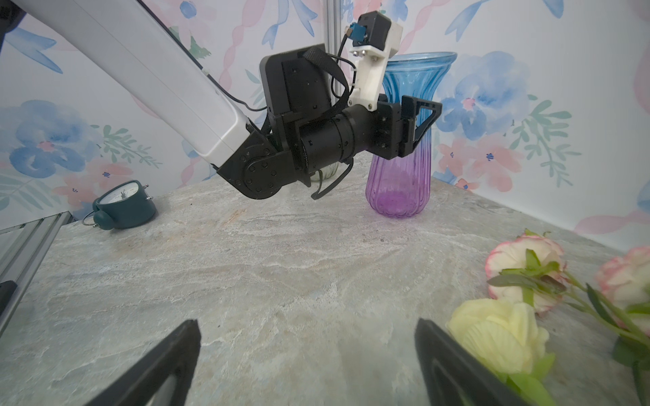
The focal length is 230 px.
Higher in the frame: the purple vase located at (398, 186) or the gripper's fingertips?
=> The purple vase located at (398, 186)
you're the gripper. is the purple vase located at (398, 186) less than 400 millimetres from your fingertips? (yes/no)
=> Yes
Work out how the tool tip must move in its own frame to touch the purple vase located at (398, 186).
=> Right by 146 millimetres; down by 52 millimetres; forward by 265 millimetres
